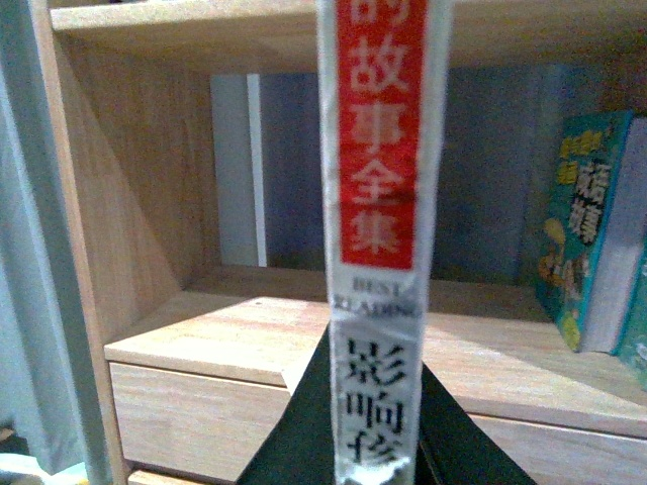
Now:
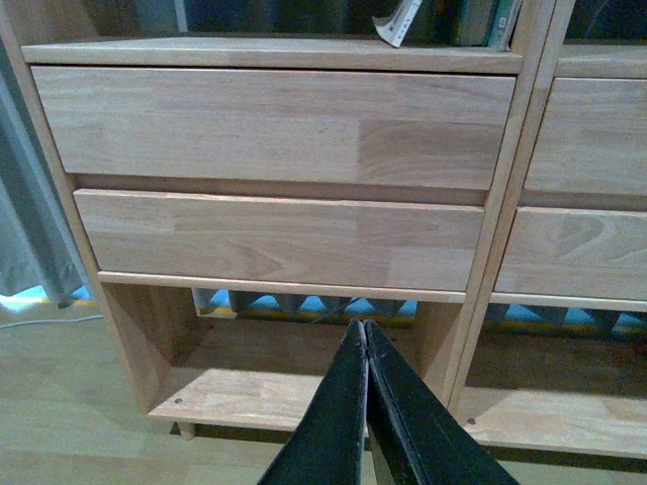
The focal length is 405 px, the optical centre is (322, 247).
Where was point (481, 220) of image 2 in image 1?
out of view
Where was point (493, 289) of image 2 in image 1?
out of view
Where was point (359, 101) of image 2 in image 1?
hidden
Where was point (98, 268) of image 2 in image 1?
out of view
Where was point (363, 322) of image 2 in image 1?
on the gripper
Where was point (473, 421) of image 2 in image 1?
out of view
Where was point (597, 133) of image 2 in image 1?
out of view
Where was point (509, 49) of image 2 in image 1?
out of view
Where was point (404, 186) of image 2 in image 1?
out of view
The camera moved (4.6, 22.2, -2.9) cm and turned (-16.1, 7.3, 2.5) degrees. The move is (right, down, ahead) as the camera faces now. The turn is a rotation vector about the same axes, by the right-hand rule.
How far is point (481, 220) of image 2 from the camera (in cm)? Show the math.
Match in image 1: out of view, so can't triangulate
Depth by eye ≈ 50.4 cm
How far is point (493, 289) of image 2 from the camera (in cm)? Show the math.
Match in image 1: out of view, so can't triangulate
Depth by eye ≈ 56.6 cm
